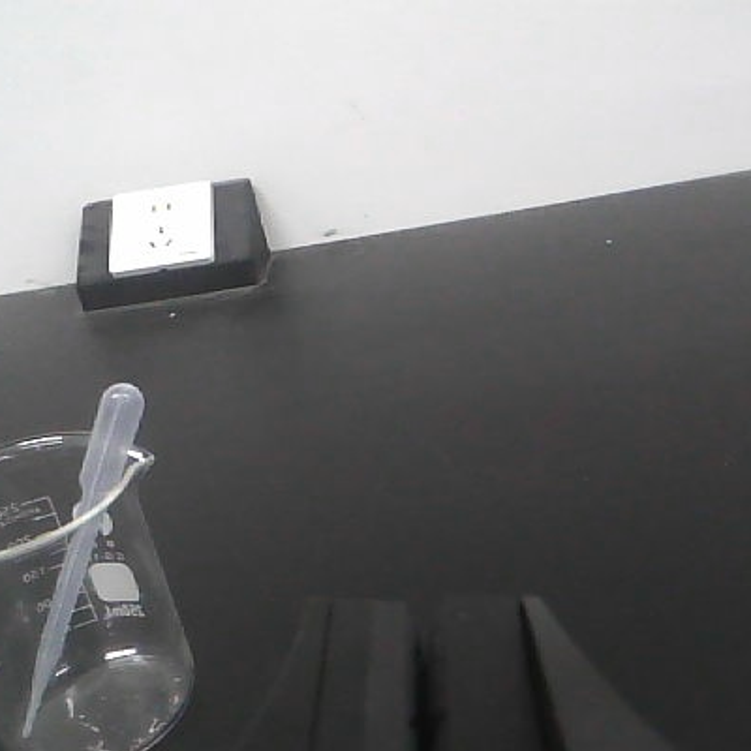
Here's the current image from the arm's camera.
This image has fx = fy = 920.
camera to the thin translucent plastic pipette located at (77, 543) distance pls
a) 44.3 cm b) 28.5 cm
b)
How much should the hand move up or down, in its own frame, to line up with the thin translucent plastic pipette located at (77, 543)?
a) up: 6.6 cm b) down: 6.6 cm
b)
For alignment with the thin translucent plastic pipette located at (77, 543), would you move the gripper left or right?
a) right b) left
b)
